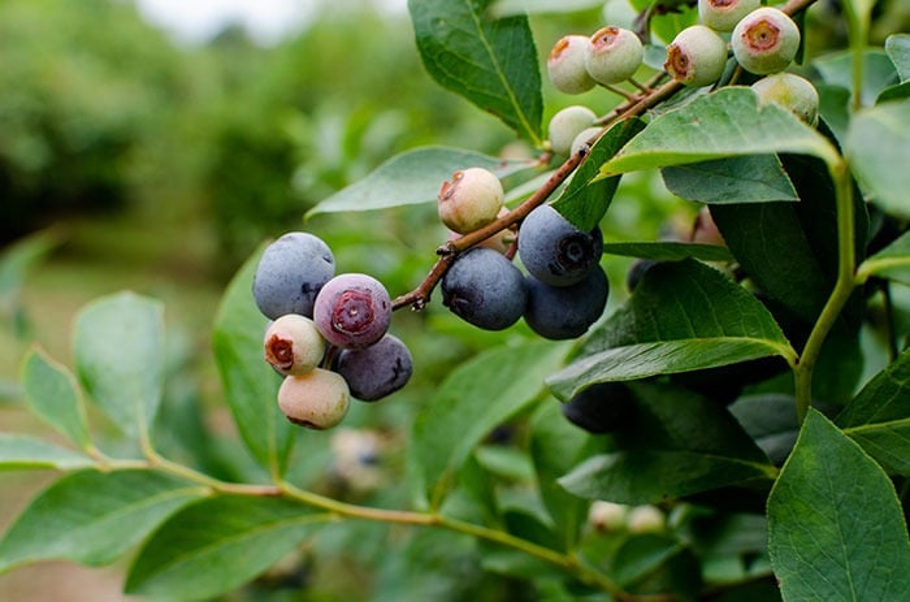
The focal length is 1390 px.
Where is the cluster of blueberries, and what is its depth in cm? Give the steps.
Pixel: (325, 333)
Opposite edges: (284, 237), (356, 398)
Apparent size = √((356 - 284)² + (398 - 237)²) = 176 px
Real size ≈ 3.0 cm
Distance = focal length · real size / apparent size = 1390 · 3.0 / 176 = 23.7 cm
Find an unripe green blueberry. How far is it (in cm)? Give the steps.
Pixel: (315, 398)
Opposite edges: (278, 397), (350, 399)
Apparent size = √((350 - 278)² + (399 - 397)²) = 72 px
Real size ≈ 1.2 cm
Distance = focal length · real size / apparent size = 1390 · 1.2 / 72 = 23.2 cm
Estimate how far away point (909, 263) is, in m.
0.202
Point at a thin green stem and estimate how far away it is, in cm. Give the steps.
Pixel: (836, 293)
Opposite edges: (800, 420), (846, 165)
Apparent size = √((846 - 800)² + (420 - 165)²) = 259 px
Real size ≈ 4.0 cm
Distance = focal length · real size / apparent size = 1390 · 4.0 / 259 = 21.5 cm
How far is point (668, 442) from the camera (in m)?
0.263
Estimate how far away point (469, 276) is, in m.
0.230
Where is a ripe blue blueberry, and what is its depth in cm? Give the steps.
Pixel: (291, 274)
Opposite edges: (264, 314), (319, 238)
Apparent size = √((319 - 264)² + (314 - 238)²) = 94 px
Real size ≈ 1.6 cm
Distance = focal length · real size / apparent size = 1390 · 1.6 / 94 = 23.7 cm
